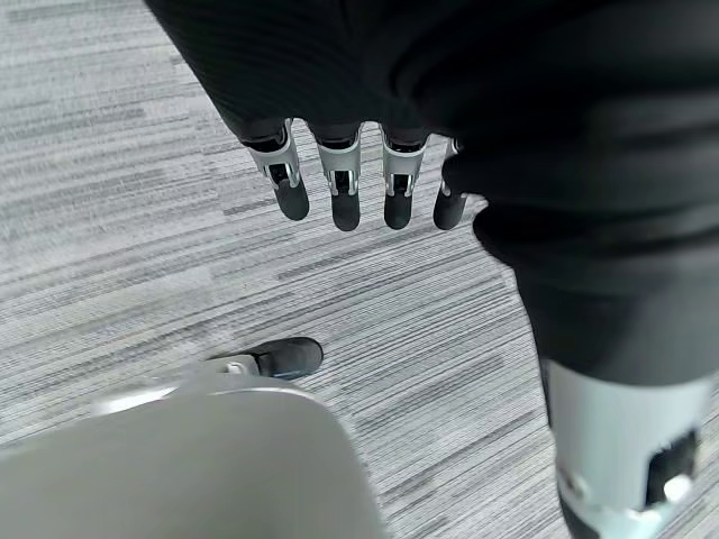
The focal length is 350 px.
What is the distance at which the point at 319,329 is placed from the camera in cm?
55.5

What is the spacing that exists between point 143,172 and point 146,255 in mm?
123

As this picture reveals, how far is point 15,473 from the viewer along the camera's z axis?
13.8cm

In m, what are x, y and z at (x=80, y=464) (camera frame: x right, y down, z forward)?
(-0.119, 0.072, 0.145)

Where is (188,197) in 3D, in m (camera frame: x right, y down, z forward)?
(-0.268, -0.139, 0.526)

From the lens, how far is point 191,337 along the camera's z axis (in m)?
0.517

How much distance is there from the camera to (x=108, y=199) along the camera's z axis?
0.504 meters

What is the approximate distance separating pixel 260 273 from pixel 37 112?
1.241ft

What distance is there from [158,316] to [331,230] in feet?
0.937

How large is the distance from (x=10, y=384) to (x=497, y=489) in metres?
0.769

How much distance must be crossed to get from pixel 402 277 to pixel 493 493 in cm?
42.4

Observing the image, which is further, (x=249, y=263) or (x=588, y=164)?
(x=249, y=263)

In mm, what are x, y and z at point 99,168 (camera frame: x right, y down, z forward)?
(-384, -174, 504)

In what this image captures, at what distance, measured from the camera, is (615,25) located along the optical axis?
0.036m

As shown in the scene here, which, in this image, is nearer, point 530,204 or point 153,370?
point 530,204

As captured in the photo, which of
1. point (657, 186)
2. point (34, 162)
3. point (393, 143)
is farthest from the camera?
point (34, 162)

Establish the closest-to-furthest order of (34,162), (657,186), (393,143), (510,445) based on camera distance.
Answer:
(657,186) < (393,143) < (34,162) < (510,445)

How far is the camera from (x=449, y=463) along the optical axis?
61.1cm

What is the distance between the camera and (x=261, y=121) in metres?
0.103

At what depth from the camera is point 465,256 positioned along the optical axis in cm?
62.3

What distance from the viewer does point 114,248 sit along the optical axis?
0.503 meters

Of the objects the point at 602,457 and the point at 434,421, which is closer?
the point at 602,457

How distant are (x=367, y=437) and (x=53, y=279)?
1.681 feet
